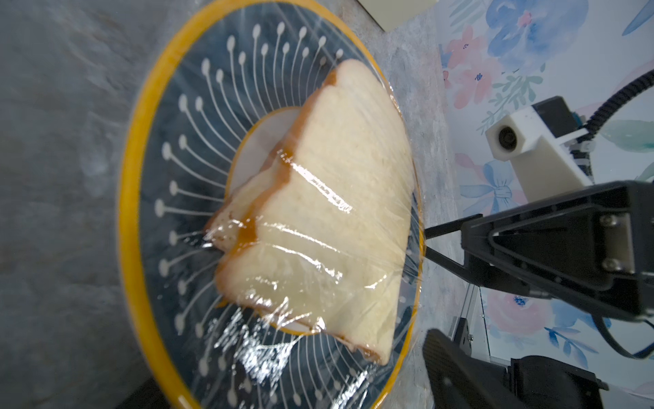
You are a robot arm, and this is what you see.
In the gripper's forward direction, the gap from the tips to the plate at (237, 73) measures 5.0 centimetres.
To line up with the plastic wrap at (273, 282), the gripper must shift left.
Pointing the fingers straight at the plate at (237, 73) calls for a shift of 3.6 centimetres left and 9.2 centimetres up.
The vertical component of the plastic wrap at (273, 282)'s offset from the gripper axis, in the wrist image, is 3.0 centimetres up.
